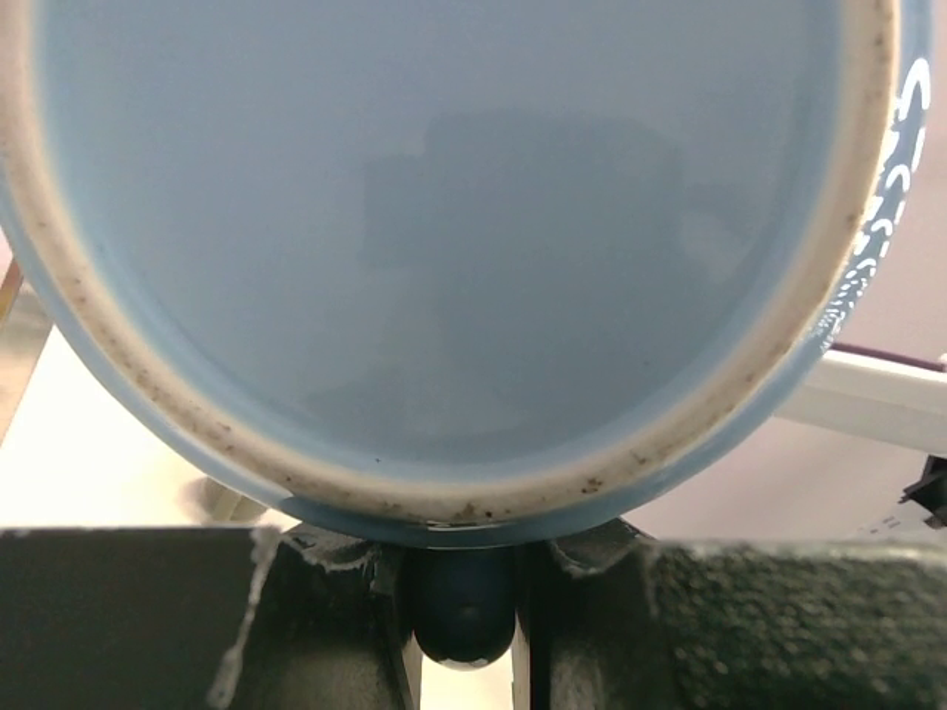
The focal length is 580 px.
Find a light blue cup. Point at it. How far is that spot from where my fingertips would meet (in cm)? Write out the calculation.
Where the fingertips would meet: pixel (474, 431), depth ≈ 14.9 cm
Light blue cup: pixel (449, 274), depth ≈ 6.3 cm
Ahead = object depth − fingertip depth = 6.3 − 14.9 = -8.6 cm
Right of the fingertips ≈ -0.3 cm
Down from the fingertips ≈ -2.7 cm
Total distance = √(ahead² + right² + down²) = √((-8.6)² + (-0.3)² + (-2.7)²) = 9.0 cm
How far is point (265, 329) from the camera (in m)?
0.066
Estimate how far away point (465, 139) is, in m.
0.061
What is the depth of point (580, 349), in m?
0.064
